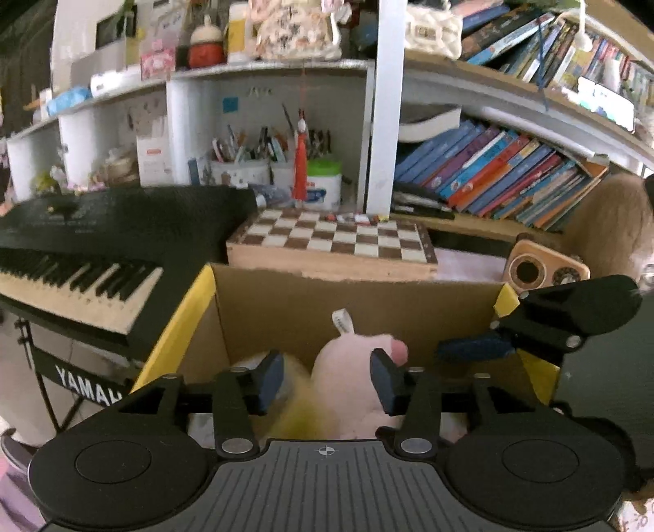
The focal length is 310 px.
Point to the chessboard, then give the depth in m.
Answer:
(335, 237), 0.416 m

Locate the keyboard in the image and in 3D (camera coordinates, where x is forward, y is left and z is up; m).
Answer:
(102, 229), at (0.431, 0.403, 0.094)

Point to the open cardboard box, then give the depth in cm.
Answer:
[356,303], 22.6 cm

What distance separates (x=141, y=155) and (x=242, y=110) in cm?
27.7

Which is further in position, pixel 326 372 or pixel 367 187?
pixel 367 187

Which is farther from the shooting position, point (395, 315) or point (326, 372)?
point (395, 315)

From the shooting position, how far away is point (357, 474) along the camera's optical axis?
5.1cm

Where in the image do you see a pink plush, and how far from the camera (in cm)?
(356, 377), 19.4 cm

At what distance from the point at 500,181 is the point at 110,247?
714mm

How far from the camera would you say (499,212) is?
544 mm

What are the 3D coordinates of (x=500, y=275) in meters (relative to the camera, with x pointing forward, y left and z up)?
(0.441, -0.281, 0.012)

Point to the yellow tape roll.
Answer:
(286,393)

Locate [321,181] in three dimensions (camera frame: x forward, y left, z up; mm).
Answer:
(543, 12, 186)

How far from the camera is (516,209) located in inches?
21.16

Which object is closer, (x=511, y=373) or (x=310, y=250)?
(x=511, y=373)

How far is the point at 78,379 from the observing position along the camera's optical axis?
0.63m

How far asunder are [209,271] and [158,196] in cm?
40.9

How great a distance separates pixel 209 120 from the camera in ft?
2.05

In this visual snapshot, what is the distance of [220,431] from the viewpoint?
6.3 centimetres

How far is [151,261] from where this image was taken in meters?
0.39

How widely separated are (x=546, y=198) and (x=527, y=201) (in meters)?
0.05

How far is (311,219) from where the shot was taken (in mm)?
465
